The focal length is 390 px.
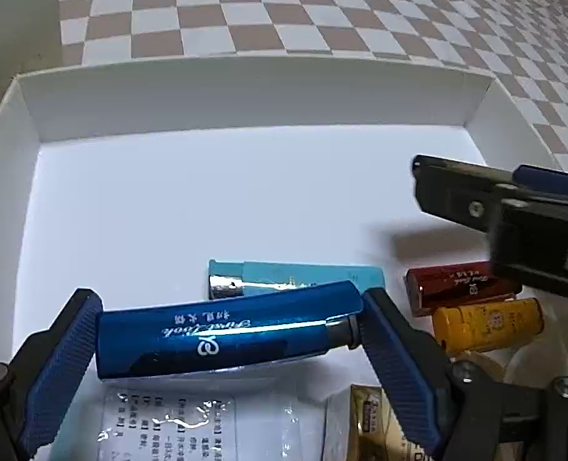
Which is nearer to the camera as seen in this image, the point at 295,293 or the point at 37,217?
the point at 295,293

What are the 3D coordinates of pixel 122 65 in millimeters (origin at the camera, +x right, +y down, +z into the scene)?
(-81, -84, 170)

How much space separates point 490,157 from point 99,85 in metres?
0.26

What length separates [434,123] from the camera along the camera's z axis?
0.861 ft

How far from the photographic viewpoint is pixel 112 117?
0.19 meters

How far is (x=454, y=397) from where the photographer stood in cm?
7.1

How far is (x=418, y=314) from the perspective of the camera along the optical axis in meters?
0.18

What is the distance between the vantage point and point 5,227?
0.14 m

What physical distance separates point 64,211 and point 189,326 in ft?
0.39

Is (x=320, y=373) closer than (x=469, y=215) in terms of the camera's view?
No

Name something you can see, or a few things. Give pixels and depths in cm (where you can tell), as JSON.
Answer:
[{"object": "clear sachet", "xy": [192, 458]}, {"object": "white tray", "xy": [243, 101], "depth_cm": 20.9}, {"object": "blue lighter", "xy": [223, 336], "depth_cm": 10.1}, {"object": "teal lighter", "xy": [292, 273], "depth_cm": 16.9}, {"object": "gold packet", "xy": [373, 458], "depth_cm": 11.8}]

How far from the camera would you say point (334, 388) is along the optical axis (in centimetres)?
15.7

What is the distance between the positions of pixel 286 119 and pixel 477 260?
0.14m

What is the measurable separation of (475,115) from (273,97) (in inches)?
6.36

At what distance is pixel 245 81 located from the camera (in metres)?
0.20

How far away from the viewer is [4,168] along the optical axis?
0.474 feet

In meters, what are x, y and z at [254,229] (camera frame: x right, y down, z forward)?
(-0.015, 0.000, 0.192)

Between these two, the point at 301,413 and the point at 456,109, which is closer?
the point at 301,413
